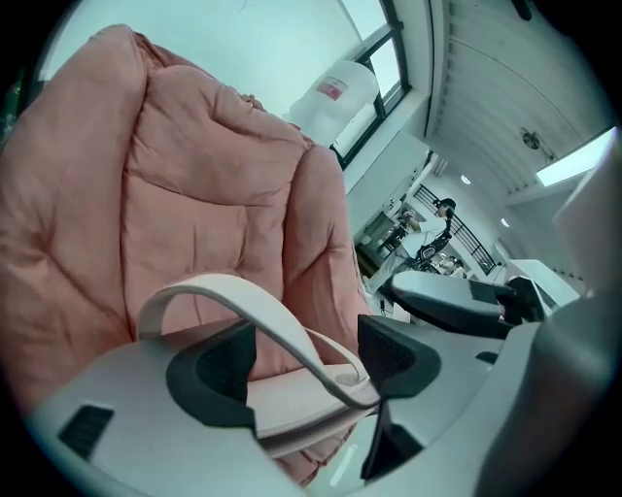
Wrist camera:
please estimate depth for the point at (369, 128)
148.3 centimeters.
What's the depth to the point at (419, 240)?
147.4 centimeters.
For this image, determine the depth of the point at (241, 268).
32.4 centimeters.
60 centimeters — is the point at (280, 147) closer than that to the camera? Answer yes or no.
Yes.
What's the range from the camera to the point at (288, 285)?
40.0 centimeters.
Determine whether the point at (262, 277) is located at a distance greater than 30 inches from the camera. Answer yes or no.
No.
